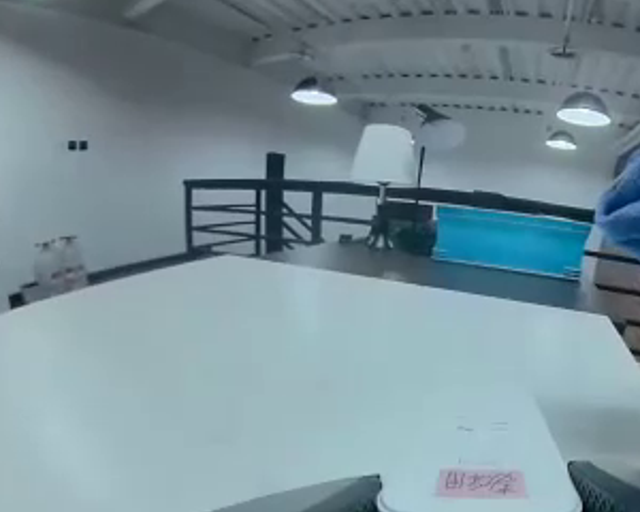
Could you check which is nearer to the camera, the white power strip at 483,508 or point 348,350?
The white power strip at 483,508 is in front.
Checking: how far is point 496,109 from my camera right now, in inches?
Roughly 173.3 inches.
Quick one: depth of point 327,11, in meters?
Roughly 3.528 meters.
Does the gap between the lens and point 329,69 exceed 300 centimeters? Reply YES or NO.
YES
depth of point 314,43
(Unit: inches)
Estimated at 156.2 inches.
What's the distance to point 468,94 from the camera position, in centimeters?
Point 468,94 sits about 423.8 centimeters away.
